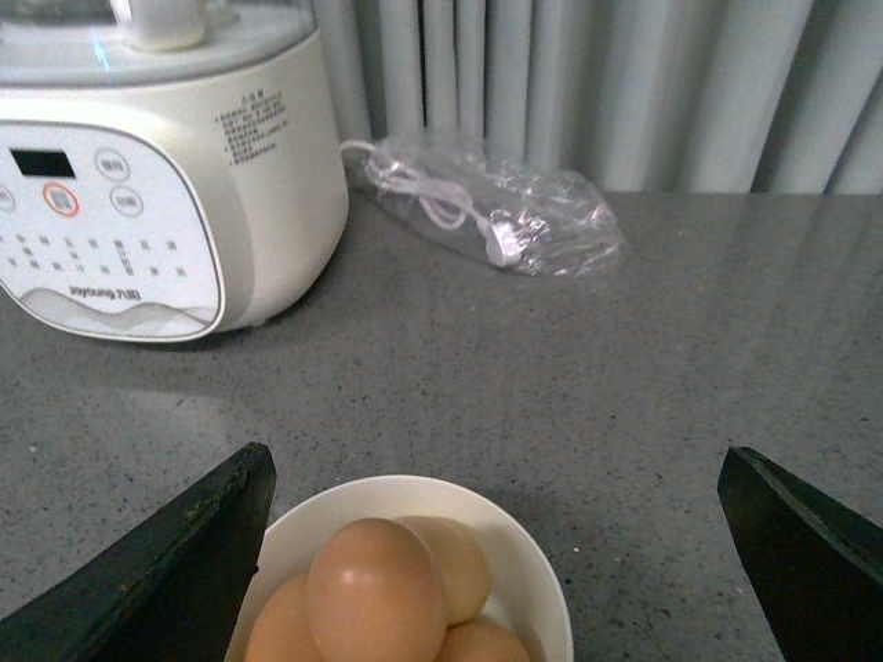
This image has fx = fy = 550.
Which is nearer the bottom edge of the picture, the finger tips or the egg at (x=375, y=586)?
The egg at (x=375, y=586) is closer to the bottom edge than the finger tips.
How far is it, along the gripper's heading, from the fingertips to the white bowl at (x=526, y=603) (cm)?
4.5 cm forward.
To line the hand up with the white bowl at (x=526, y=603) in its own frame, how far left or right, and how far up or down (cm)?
The gripper should go 2.2 cm right and 10.9 cm down.
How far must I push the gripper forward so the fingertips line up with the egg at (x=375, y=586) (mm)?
The egg at (x=375, y=586) is 21 mm ahead.
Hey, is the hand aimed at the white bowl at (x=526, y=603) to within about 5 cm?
No.
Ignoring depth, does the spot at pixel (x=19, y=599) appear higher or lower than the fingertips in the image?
In the image, the spot at pixel (x=19, y=599) appears lower than the fingertips.
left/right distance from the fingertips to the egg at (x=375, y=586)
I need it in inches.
For the egg at (x=375, y=586): 1.0 in left.
